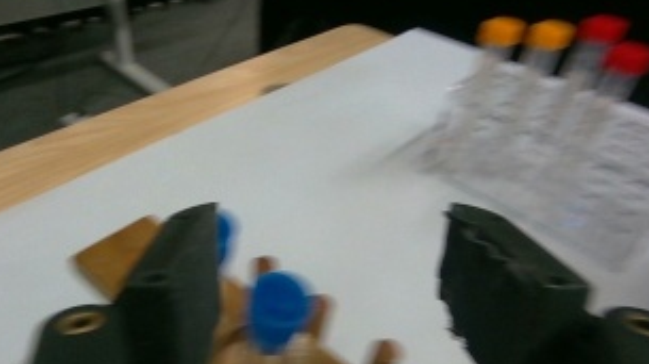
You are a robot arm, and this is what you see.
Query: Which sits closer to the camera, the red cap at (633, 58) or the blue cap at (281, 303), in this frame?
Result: The blue cap
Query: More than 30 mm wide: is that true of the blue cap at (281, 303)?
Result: Nope
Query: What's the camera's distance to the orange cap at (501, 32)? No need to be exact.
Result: 295 mm
